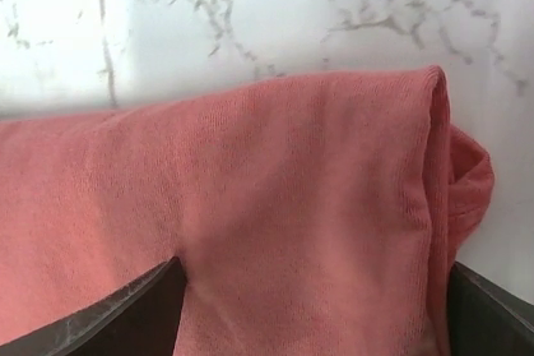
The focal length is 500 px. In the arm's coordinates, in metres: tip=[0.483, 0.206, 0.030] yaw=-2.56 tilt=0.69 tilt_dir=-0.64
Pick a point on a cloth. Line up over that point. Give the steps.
Cloth: pixel (315, 202)
Spot straight below the gripper: (308, 273)
Error right in the picture ≈ 0.005 m
Error up in the picture ≈ 0.024 m
Picture right, in the arm's axes = (cos(yaw), sin(yaw)) = (cos(-2.56), sin(-2.56)) = (-0.836, -0.549)
Picture up, in the arm's axes = (-sin(yaw), cos(yaw)) = (0.549, -0.836)
Move = error right × picture right + error up × picture up = 0.005 × (-0.836, -0.549) + 0.024 × (0.549, -0.836) = (0.009, -0.023) m
Target = tip + move = (0.483, 0.206) + (0.009, -0.023) = (0.492, 0.183) m
Length of the move = √(0.009² + (-0.023)²) = 0.025 m
Lined up before the move (within 0.02 m)? 0.025 ≥ 0.02, so no
